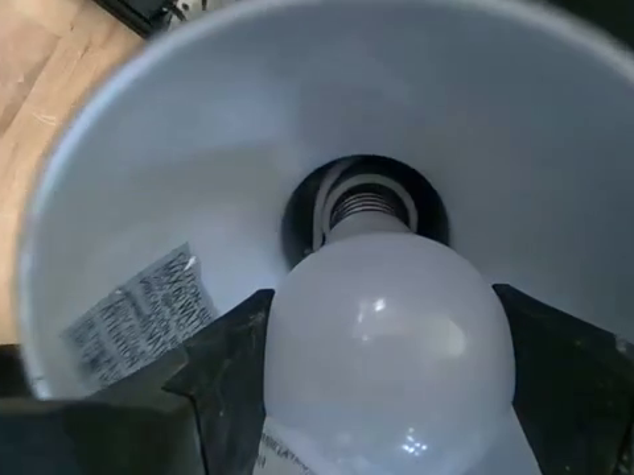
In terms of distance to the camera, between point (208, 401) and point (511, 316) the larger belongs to point (511, 316).
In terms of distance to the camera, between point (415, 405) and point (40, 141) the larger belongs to point (40, 141).
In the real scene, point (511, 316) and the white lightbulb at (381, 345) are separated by 30 mm, point to point.
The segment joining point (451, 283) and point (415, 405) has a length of 25 mm.
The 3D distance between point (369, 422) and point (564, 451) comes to 35 mm.
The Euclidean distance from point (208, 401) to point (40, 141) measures 382 mm.
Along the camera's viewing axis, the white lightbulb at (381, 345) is 82 mm out.
